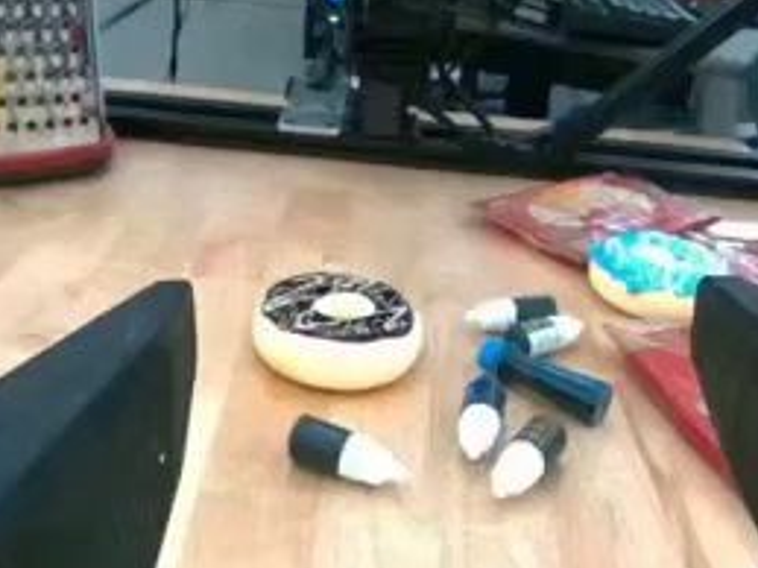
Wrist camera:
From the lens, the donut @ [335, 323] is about 45.0 cm away.
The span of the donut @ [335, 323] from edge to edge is 7.9 cm.
